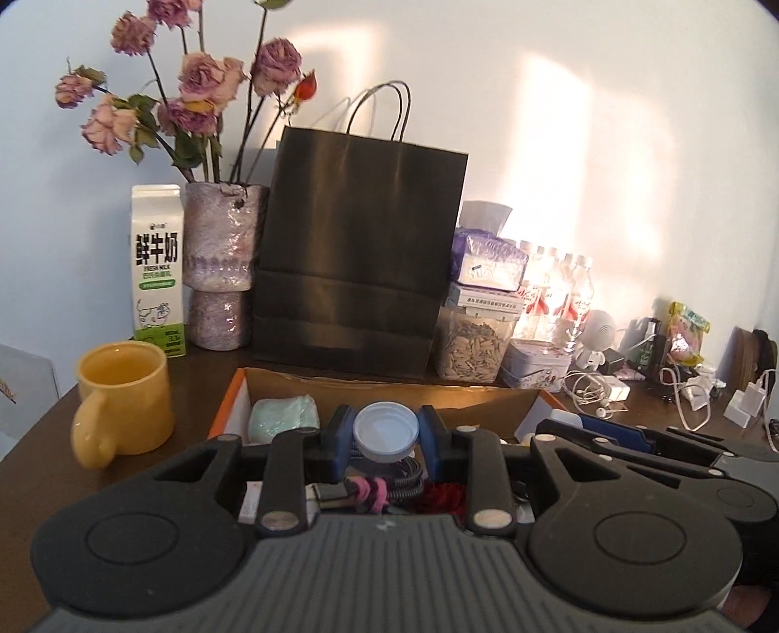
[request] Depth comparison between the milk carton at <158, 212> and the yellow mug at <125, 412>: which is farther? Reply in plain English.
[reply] When the milk carton at <158, 212> and the yellow mug at <125, 412> are compared by camera distance, the farther is the milk carton.
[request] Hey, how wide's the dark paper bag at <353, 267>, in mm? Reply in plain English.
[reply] For the dark paper bag at <353, 267>, the width is 251 millimeters.
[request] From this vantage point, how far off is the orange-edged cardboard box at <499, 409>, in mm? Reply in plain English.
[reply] Relative to the camera, the orange-edged cardboard box at <499, 409> sits at a depth of 382 millimeters.
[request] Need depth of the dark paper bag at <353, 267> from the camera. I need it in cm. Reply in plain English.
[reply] Along the camera's viewing axis, the dark paper bag at <353, 267> is 47.8 centimeters out.
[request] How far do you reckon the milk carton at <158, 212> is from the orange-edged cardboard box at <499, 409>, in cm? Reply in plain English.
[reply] The direct distance between the milk carton at <158, 212> and the orange-edged cardboard box at <499, 409> works out to 47.0 centimeters.
